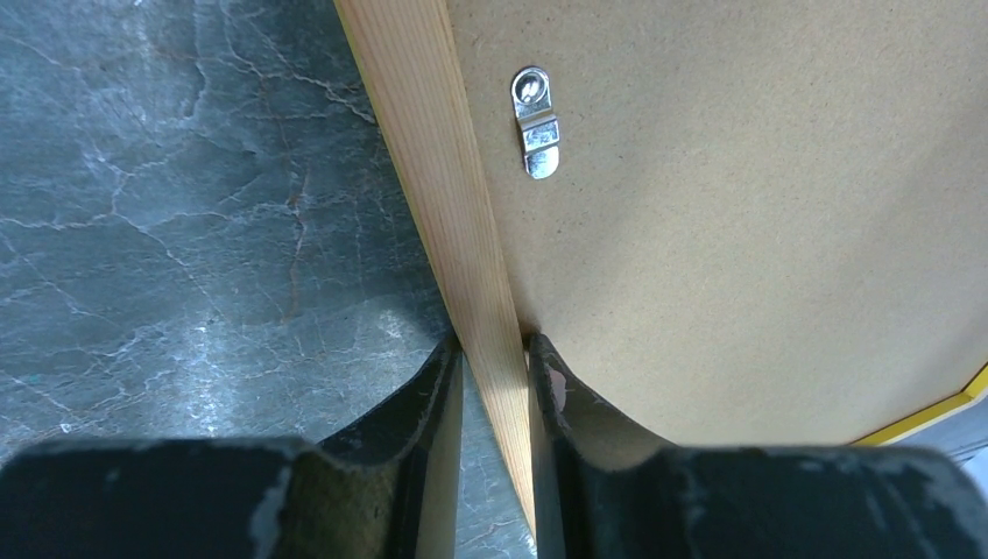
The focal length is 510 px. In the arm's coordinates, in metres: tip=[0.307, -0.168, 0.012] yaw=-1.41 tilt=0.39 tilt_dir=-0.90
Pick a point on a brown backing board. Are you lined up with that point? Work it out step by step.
Brown backing board: at (746, 241)
Going straight down, the gripper lands at: (491, 334)
Gap right in the picture ≈ 0.087 m
Gap up in the picture ≈ 0.015 m
Picture right, in the arm's axes = (cos(yaw), sin(yaw)) = (cos(-1.41), sin(-1.41)) = (0.160, -0.987)
Picture up, in the arm's axes = (-sin(yaw), cos(yaw)) = (0.987, 0.160)
Move = gap right × picture right + gap up × picture up = 0.087 × (0.160, -0.987) + 0.015 × (0.987, 0.160) = (0.029, -0.083) m
Target = tip + move = (0.307, -0.168) + (0.029, -0.083) = (0.336, -0.251) m
Distance to move = √(0.029² + (-0.083)²) = 0.088 m
Lined up (within 0.02 m)? 0.088 ≥ 0.02, so no
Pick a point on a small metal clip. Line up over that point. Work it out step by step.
Small metal clip: at (529, 86)
Going straight down, the gripper lands at: (491, 334)
Gap right in the picture ≈ 0.008 m
Gap up in the picture ≈ 0.075 m
Picture right, in the arm's axes = (cos(yaw), sin(yaw)) = (cos(-1.41), sin(-1.41)) = (0.160, -0.987)
Picture up, in the arm's axes = (-sin(yaw), cos(yaw)) = (0.987, 0.160)
Move = gap right × picture right + gap up × picture up = 0.008 × (0.160, -0.987) + 0.075 × (0.987, 0.160) = (0.075, 0.004) m
Target = tip + move = (0.307, -0.168) + (0.075, 0.004) = (0.382, -0.164) m
Distance to move = √(0.075² + 0.004²) = 0.075 m
Lined up to begin with (within 0.02 m)? 0.075 ≥ 0.02, so no
